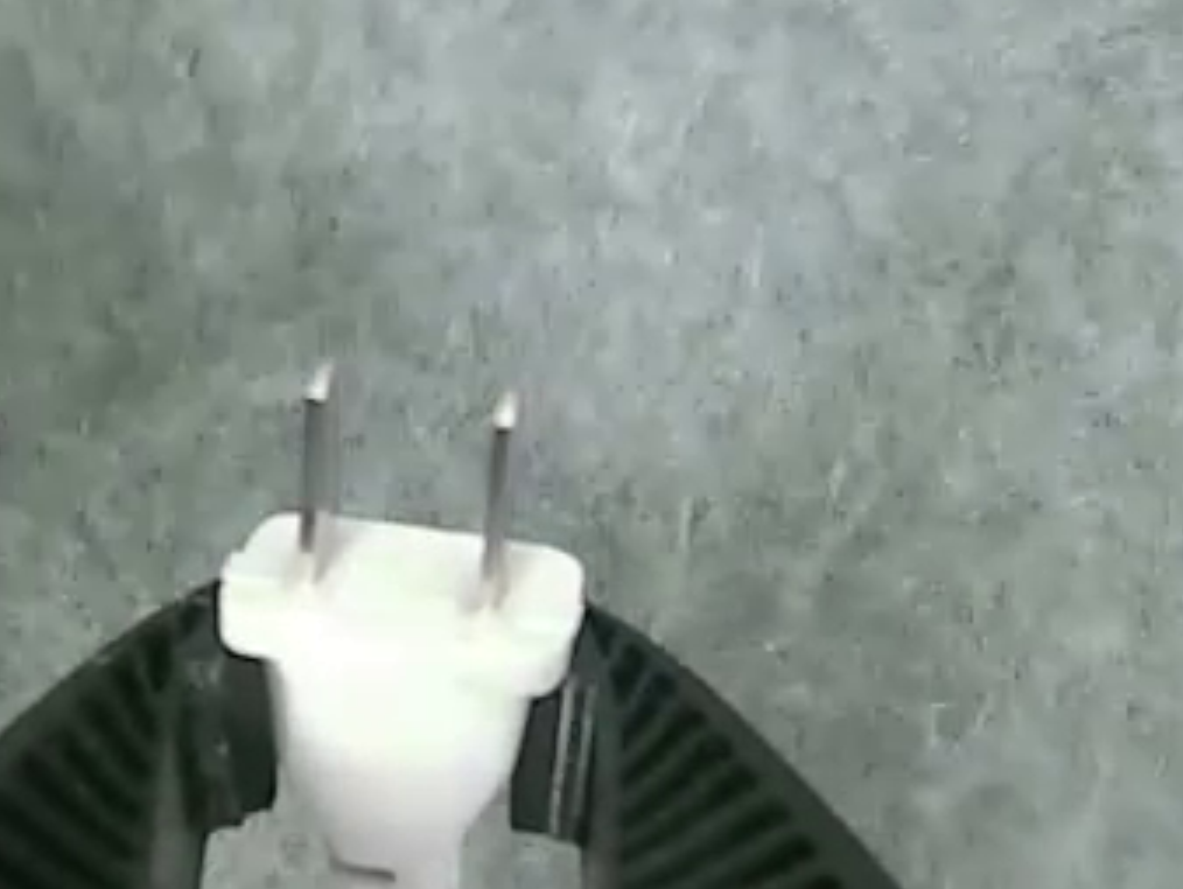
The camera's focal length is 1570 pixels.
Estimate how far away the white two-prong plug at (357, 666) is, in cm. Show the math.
Actual size ≈ 2.3 cm
Opposite edges: (222, 615), (520, 729)
Size in the image = √((520 - 222)² + (729 - 615)²) = 319 px
Depth = focal length × actual size / size in the image = 1570 × 2.3 / 319 = 11.3 cm
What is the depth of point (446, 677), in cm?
11.4
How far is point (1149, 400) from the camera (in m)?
0.248
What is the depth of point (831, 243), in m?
0.231
